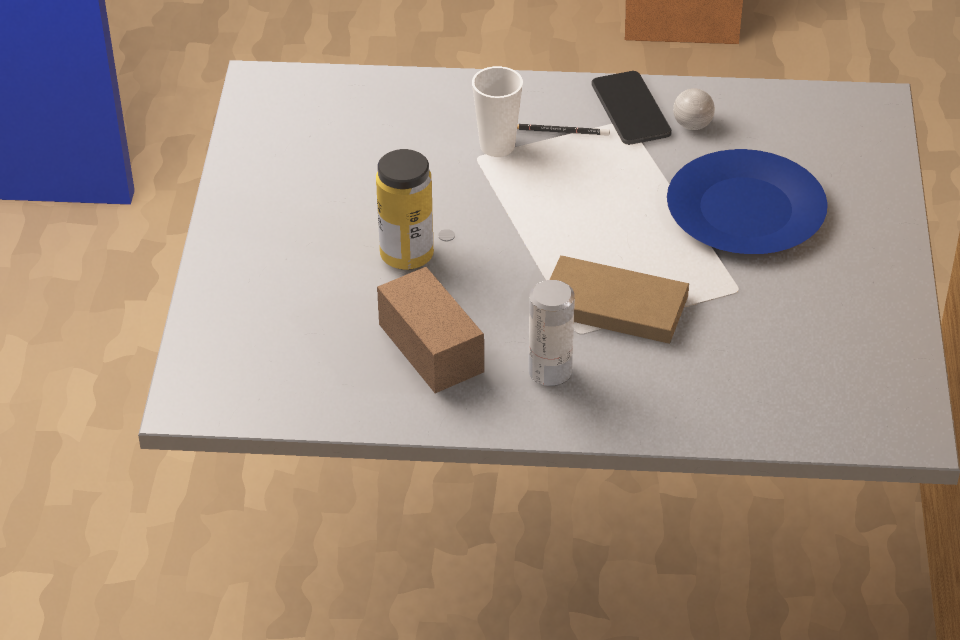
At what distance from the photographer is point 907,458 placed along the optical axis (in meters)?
2.50

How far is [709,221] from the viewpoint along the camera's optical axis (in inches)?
109.94

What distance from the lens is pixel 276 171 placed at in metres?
2.88

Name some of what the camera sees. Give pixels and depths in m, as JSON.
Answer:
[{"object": "jar", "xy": [405, 209], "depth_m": 2.660}, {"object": "box", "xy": [623, 298], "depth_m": 2.661}]

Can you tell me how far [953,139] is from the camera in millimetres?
4125

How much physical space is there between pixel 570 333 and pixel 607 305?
0.424 ft

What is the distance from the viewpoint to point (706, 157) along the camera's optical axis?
9.410 ft

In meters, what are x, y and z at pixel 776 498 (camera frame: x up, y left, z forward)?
(-0.290, -0.481, 3.472)

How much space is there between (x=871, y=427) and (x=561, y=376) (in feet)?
1.22

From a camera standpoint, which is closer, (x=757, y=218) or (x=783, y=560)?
(x=757, y=218)

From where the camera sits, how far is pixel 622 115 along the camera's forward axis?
115.94 inches

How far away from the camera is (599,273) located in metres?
2.69

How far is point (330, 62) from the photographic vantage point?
4.31 m

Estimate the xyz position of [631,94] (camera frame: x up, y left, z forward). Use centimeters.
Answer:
(31.4, -21.1, 297.8)

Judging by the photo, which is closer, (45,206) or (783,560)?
(783,560)

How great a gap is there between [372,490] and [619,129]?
2.832 feet

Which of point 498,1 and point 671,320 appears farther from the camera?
point 498,1

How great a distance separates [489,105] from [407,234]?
245 millimetres
